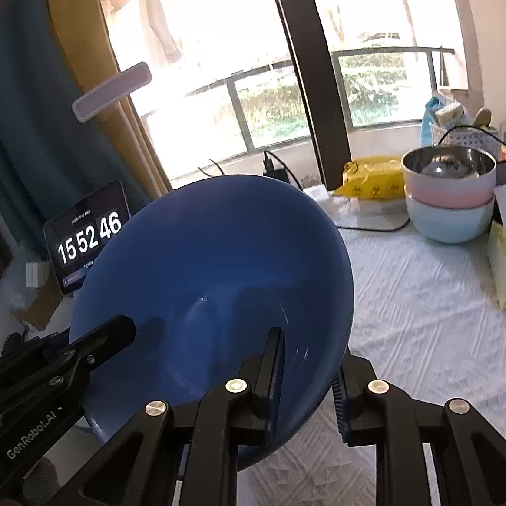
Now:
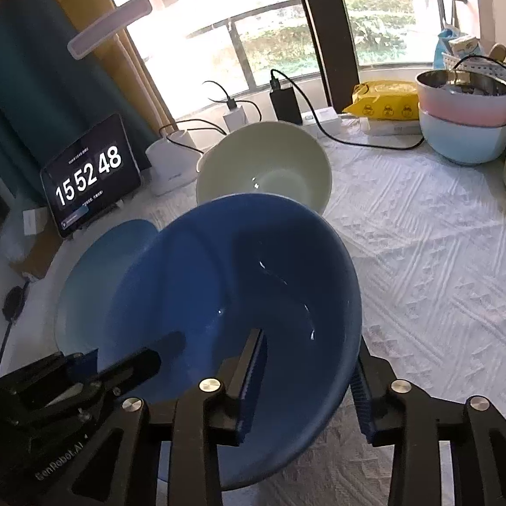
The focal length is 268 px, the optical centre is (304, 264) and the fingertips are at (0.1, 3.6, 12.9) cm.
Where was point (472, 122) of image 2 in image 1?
[456, 206]
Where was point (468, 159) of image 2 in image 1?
[453, 239]
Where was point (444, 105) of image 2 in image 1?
[429, 191]
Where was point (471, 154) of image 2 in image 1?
[455, 235]
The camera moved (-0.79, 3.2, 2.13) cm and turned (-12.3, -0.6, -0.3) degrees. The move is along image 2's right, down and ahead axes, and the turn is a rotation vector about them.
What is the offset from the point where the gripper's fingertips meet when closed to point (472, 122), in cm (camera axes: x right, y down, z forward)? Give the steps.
Match in image 1: (456, 206)
Lens distortion: too large to triangulate
Estimated depth ≈ 20.0 cm
Right of the camera ≈ 16.7 cm
Down from the camera ≈ -14.1 cm
Offset = (right, down, depth) - fingertips = (16.7, -14.1, 20.0) - (0.1, 3.6, 12.9) = (16.6, -17.7, 7.1) cm
Between the fingers? no
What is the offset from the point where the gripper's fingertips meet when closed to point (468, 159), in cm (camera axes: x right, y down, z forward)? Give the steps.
Match in image 1: (453, 239)
Lens distortion: too large to triangulate
Estimated depth ≈ 24.3 cm
Right of the camera ≈ 18.4 cm
Down from the camera ≈ -11.8 cm
Offset = (right, down, depth) - fingertips = (18.4, -11.8, 24.3) - (0.1, 3.6, 12.9) = (18.3, -15.4, 11.4) cm
Between the fingers? no
